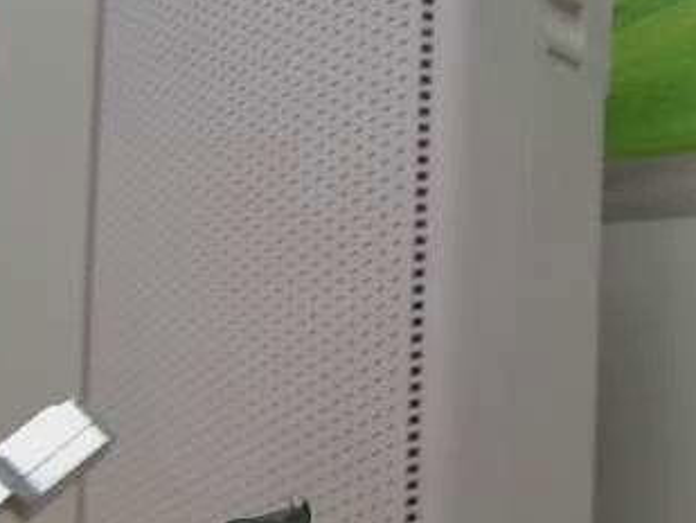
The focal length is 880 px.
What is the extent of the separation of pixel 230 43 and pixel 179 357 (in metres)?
0.332

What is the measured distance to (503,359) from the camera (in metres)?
0.778

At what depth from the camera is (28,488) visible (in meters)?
0.336

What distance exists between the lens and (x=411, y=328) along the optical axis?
74.1 cm

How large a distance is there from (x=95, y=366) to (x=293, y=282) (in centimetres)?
36.8

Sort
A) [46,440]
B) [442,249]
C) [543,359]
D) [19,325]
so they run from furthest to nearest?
1. [19,325]
2. [543,359]
3. [442,249]
4. [46,440]

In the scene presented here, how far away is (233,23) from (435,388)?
1.476 ft

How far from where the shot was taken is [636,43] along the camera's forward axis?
1.178 m

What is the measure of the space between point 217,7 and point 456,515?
0.578 m

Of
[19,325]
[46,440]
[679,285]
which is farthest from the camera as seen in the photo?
[19,325]

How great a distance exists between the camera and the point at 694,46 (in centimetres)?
111.7

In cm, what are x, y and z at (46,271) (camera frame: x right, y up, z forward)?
(-39.8, -1.6, 123.8)

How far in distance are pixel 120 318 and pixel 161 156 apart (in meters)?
0.195

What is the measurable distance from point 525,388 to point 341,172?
0.262m

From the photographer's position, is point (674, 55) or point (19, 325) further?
point (19, 325)

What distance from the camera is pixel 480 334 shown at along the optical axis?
2.475 ft

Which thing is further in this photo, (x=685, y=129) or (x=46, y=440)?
(x=685, y=129)

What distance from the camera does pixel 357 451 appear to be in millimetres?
770

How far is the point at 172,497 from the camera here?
959 mm

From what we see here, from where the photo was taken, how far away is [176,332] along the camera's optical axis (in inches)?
38.34

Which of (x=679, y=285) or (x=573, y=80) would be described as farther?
(x=679, y=285)

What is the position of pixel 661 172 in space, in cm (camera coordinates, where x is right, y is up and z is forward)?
(41.4, 11.9, 113.5)

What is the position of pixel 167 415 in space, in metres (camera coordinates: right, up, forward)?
(-0.192, -0.168, 0.977)
